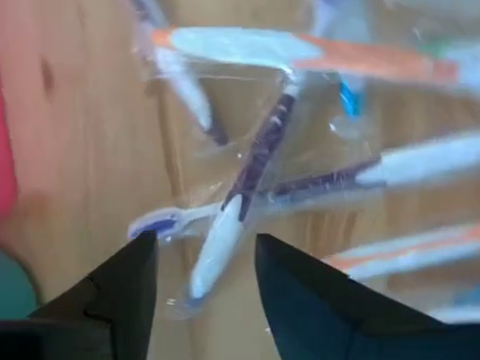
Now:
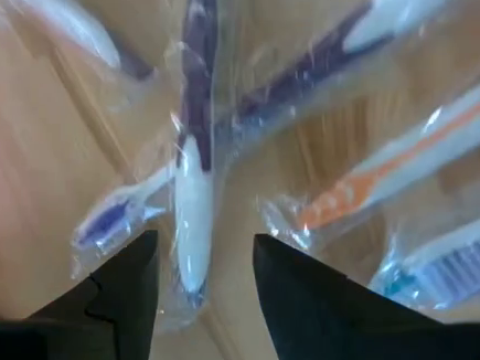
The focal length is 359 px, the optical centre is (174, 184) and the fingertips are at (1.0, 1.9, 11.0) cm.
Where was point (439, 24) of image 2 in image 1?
[415, 189]
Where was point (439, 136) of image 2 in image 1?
[397, 253]
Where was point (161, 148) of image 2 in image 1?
[214, 193]
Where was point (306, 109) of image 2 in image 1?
[319, 205]
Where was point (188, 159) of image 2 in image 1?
[231, 208]
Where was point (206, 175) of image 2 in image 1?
[239, 222]
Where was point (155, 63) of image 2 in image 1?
[234, 139]
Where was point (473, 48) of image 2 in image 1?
[431, 209]
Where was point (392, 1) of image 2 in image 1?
[392, 165]
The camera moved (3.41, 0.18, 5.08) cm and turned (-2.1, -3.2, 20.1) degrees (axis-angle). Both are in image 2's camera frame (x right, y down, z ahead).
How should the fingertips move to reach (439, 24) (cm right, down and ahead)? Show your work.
In image 1: (415, 189)
Lens distortion: small
Corrected for the turn = (415, 189) rotated by (2.1, 3.2, -20.1) degrees = (430, 86)
Disparity in y = 86 - 24 = 62 px
Pixels from centre = 86 - 184 = -98 px
Depth = (focal length * move down - pixels from centre * move ahead) / disparity = (359 * 0.18 - (-98) * 5.08) / 62 = (64.62 - (-497.84)) / 62 = 562.46 / 62 = 9.1 cm
Right of the camera = (x - centre x) * depth / focal length = (439 - 174) * 9.1 / 359 = 6.7 cm
Down from the camera = (y - centre y) * depth / focal length = (24 - 184) * 9.1 / 359 = -4.1 cm
Offset = (right, down, depth) - fingertips = (6.7, -4.1, 9.1) - (1.0, 1.9, 11.0) = (5.7, -6.0, -1.9) cm
Between the fingers? no
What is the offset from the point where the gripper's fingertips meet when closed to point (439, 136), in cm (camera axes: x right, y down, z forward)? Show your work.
In image 1: (397, 253)
Lens distortion: small
Corrected for the turn = (397, 253) rotated by (2.1, 3.2, -20.1) degrees = (433, 155)
Disparity in y = 155 - 136 = 19 px
Pixels from centre = 155 - 184 = -29 px
Depth = (focal length * move down - pixels from centre * move ahead) / disparity = (359 * 0.18 - (-29) * 5.08) / 19 = (64.62 - (-147.32)) / 19 = 211.94 / 19 = 11.2 cm
Right of the camera = (x - centre x) * depth / focal length = (439 - 174) * 11.2 / 359 = 8.3 cm
Down from the camera = (y - centre y) * depth / focal length = (136 - 184) * 11.2 / 359 = -1.5 cm
Offset = (right, down, depth) - fingertips = (8.3, -1.5, 11.2) - (1.0, 1.9, 11.0) = (7.3, -3.4, 0.2) cm
Between the fingers? no
